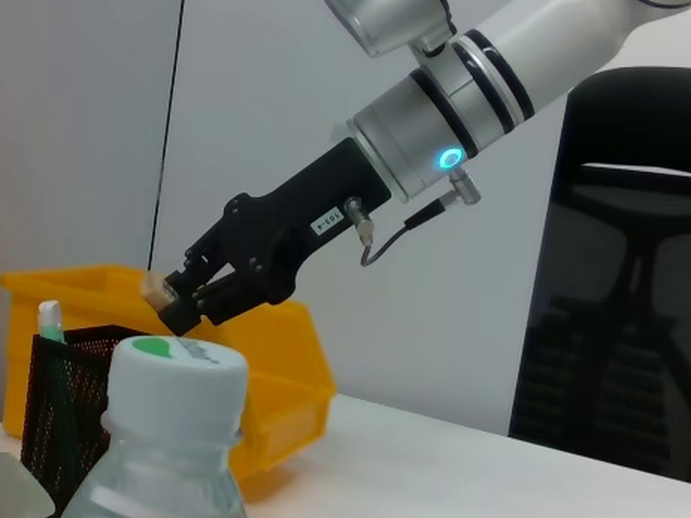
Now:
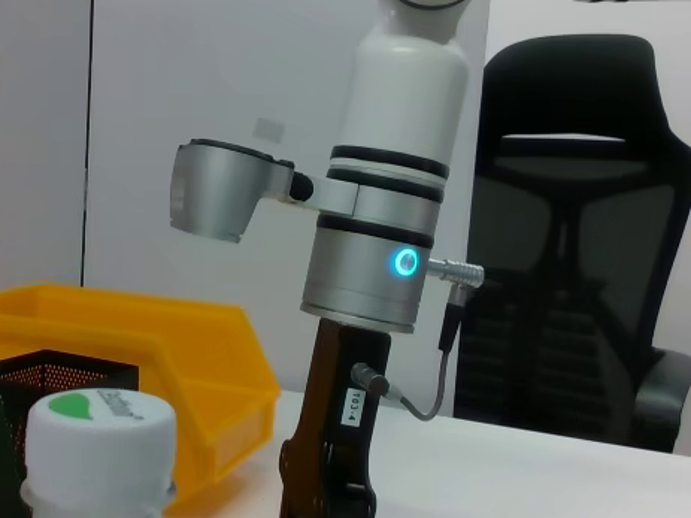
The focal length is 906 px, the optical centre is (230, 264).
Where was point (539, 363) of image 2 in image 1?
[601, 397]
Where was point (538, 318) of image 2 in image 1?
[603, 351]
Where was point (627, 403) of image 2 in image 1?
[689, 445]
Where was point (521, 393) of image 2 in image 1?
[579, 426]
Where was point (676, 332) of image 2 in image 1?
out of view
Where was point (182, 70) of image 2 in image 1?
[265, 71]
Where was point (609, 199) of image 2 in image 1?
[688, 236]
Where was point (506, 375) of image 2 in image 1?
[565, 406]
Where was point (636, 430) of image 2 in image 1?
out of view
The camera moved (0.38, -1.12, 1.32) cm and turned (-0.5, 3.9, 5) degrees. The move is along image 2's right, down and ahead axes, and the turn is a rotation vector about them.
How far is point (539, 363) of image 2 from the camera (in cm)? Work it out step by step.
Match in image 1: (601, 397)
Lens distortion: small
Without the rotation = (601, 397) rotated by (0.5, -3.9, -5) degrees = (540, 356)
Shift in y = 356 − 363 = -7 px, too small to triangulate
Depth ≈ 168.6 cm
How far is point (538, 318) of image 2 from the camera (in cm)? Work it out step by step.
Match in image 1: (603, 351)
Lens distortion: small
Without the rotation = (603, 351) rotated by (0.5, -3.9, -5) degrees = (538, 312)
Shift in y = 312 − 318 = -6 px, too small to triangulate
Depth ≈ 171.0 cm
